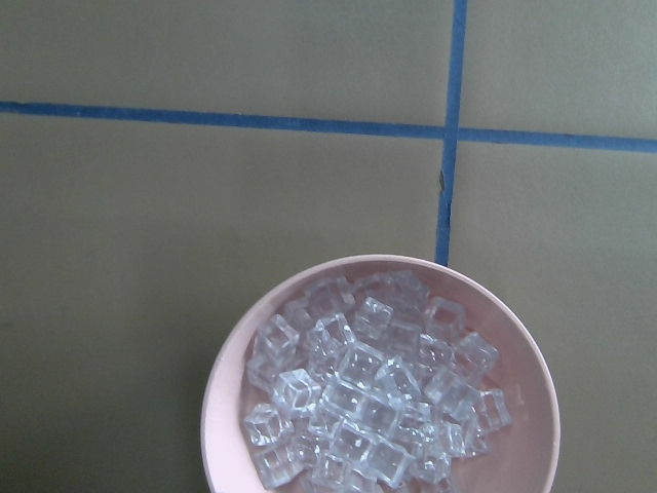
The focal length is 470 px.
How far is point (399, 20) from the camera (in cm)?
36.7
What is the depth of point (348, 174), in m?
0.367
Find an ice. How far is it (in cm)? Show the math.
Position in the image: (298, 392)
Edge pixels: (286, 414), (306, 371)
Size in the image = sqrt((306 - 286)^2 + (414 - 371)^2) = 47 px
Physical size ≈ 3.0 cm
Depth = focal length * physical size / size in the image = 470 * 3.0 / 47 = 30.0 cm
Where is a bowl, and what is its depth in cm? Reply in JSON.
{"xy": [520, 464], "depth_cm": 28.8}
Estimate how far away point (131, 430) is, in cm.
36.8
